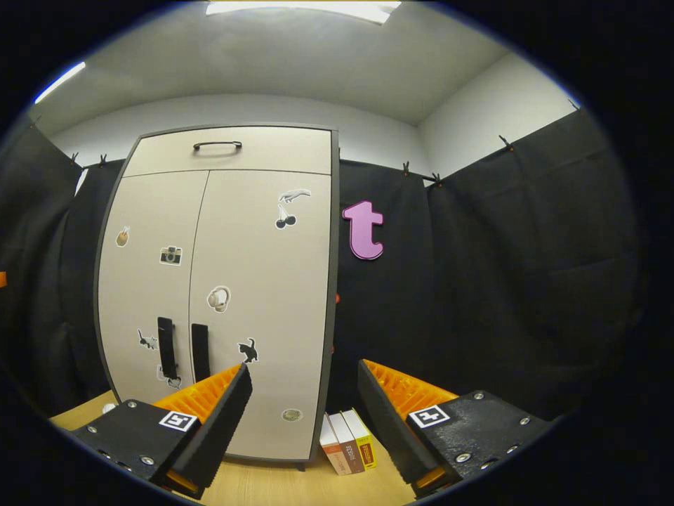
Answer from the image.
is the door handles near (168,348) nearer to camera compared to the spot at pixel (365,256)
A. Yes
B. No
A.
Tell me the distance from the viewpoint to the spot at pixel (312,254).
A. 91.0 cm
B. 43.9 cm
B.
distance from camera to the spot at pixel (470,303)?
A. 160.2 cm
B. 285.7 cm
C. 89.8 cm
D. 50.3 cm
C.
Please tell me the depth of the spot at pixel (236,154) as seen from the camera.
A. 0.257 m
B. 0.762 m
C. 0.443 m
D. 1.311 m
C.
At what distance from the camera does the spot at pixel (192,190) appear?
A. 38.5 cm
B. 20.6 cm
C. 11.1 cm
A.
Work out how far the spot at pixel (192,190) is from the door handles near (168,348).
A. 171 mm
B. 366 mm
B.
